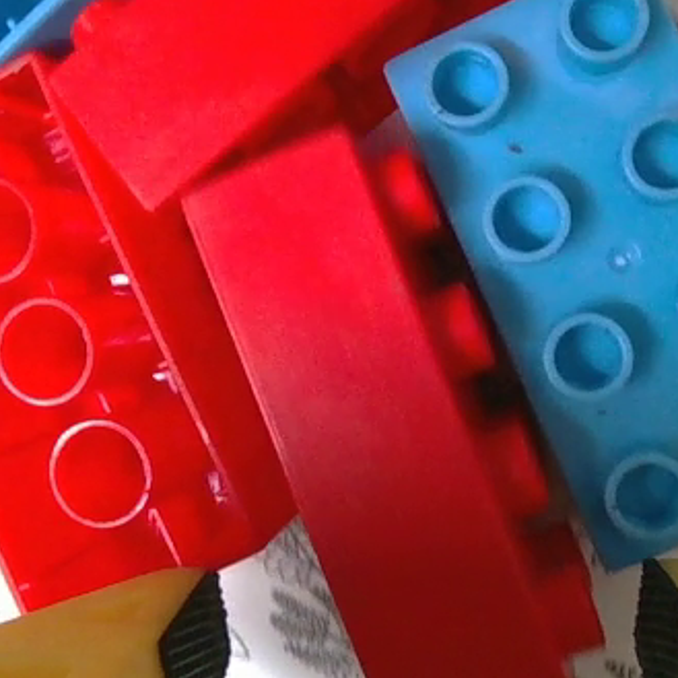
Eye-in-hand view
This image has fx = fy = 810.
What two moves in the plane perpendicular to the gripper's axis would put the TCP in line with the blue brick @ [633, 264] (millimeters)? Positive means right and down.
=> 22, -38
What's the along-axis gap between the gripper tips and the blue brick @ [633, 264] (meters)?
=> 0.011
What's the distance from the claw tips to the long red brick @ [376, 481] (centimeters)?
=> 2.0
